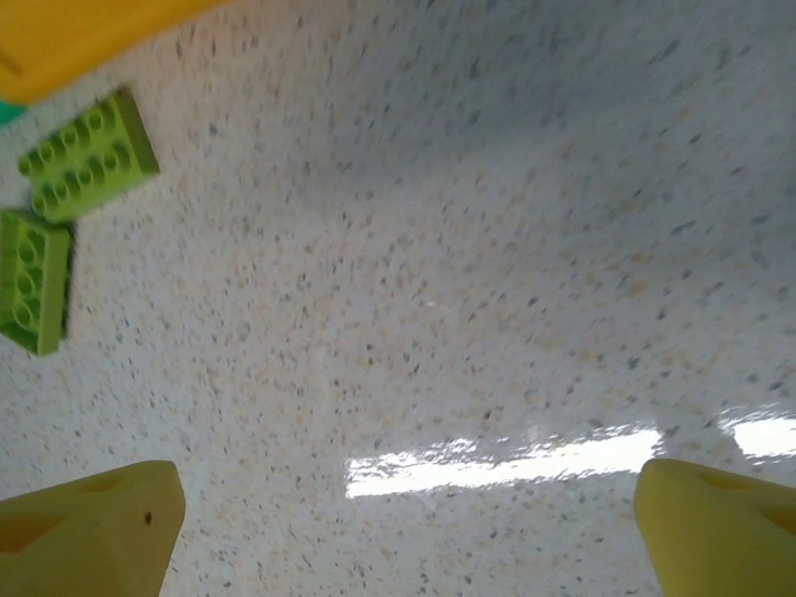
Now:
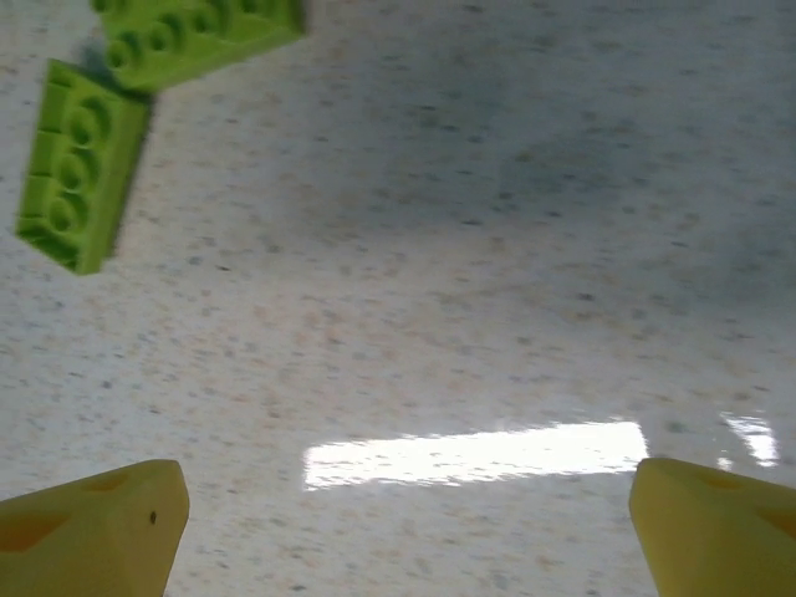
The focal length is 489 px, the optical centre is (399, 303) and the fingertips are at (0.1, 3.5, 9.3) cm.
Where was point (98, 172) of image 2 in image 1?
[42, 281]
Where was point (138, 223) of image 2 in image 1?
[80, 312]
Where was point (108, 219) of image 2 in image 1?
[58, 312]
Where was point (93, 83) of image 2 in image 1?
[28, 222]
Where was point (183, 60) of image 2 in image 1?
[81, 201]
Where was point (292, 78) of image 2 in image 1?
[157, 203]
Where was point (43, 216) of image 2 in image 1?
[13, 315]
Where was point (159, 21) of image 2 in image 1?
[62, 176]
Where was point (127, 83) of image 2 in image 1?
[51, 218]
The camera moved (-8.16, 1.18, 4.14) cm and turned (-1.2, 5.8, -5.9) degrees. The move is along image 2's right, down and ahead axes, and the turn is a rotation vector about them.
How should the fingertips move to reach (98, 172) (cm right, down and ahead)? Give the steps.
Same point in image 1: (42, 281)
Lens distortion: small
Without the rotation = (42, 281) rotated by (1.2, -5.8, 5.9) degrees = (-36, 226)
Parallax in x = -36 - 98 = -134 px
Pixels from centre = -36 - 399 = -435 px
Depth = (focal length * move right - pixels from centre * move ahead) / parallax = (489 * (-8.16) - (-435) * 4.14) / (-134) = (-3990.24 - (-1800.9)) / (-134) = -2189.34 / (-134) = 16.3 cm
Right of the camera ≈ -10.2 cm
Down from the camera ≈ -4.4 cm
From the fingertips = (right, down, depth) - fingertips = (-10.2, -4.4, 16.3) - (0.1, 3.5, 9.3) = (-10.3, -7.9, 7.0) cm
Would closing now pinch that exact spot? no
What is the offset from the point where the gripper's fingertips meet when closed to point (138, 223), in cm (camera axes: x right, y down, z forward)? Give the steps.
Same point in image 1: (80, 312)
Lens distortion: small
Without the rotation = (80, 312) rotated by (1.2, -5.8, 5.9) degrees = (5, 264)
Parallax in x = 5 - 138 = -133 px
Pixels from centre = 5 - 399 = -394 px
Depth = (focal length * move right - pixels from centre * move ahead) / parallax = (489 * (-8.16) - (-394) * 4.14) / (-133) = (-3990.24 - (-1631.16)) / (-133) = -2359.08 / (-133) = 17.7 cm
Right of the camera ≈ -9.6 cm
Down from the camera ≈ -2.9 cm
From the fingertips = (right, down, depth) - fingertips = (-9.6, -2.9, 17.7) - (0.1, 3.5, 9.3) = (-9.7, -6.4, 8.4) cm
Would closing now pinch that exact spot? no
